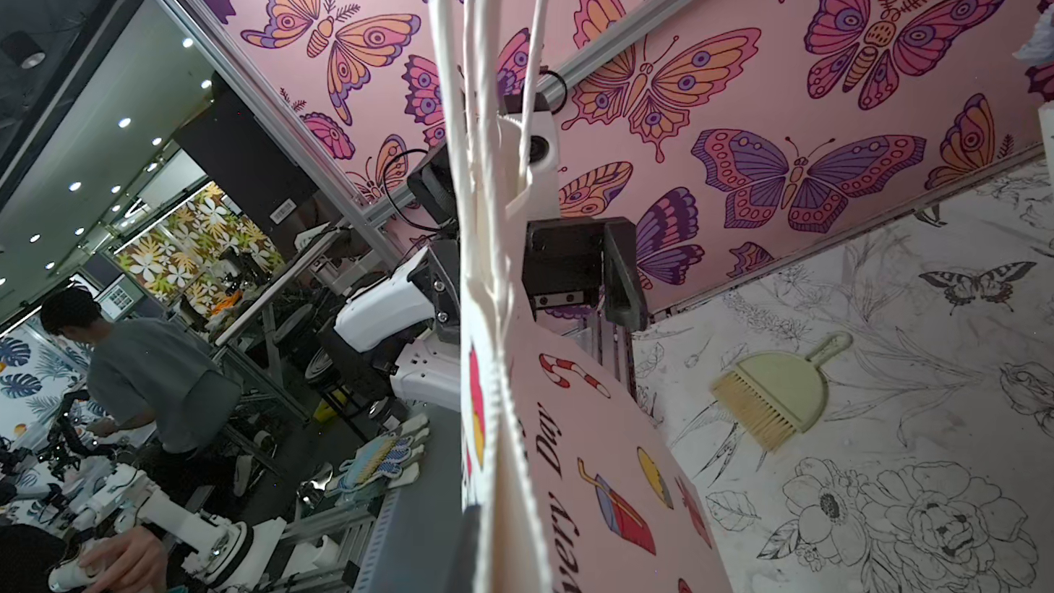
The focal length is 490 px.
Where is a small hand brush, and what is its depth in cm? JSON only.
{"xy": [770, 391], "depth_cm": 58.3}
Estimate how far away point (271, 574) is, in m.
0.945
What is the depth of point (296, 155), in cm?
80.8
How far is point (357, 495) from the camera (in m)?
0.921
